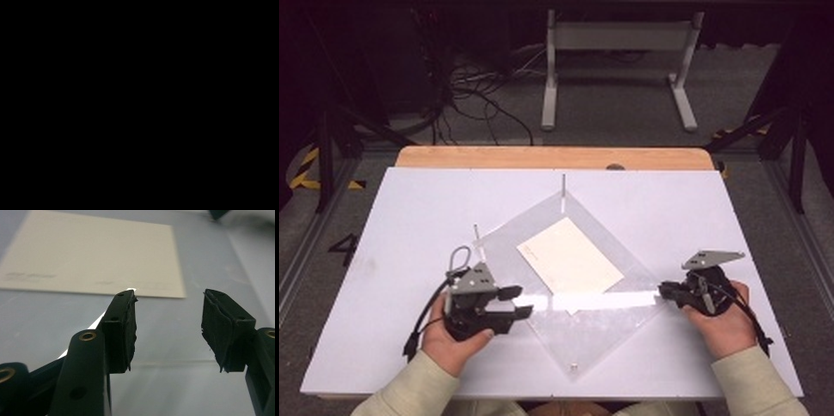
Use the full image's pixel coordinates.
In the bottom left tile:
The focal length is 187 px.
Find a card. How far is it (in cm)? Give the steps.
Pixel: (91, 254)
Opposite edges: (8, 248), (177, 257)
Apparent span = √((177 - 8)² + (257 - 248)²) = 169 px
Physical span ≈ 18.4 cm
Distance from the camera = focal length · physical span / apparent span = 187 · 18.4 / 169 = 20.4 cm
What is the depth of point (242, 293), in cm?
21.6
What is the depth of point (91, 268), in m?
0.196
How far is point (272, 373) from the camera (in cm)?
5.9
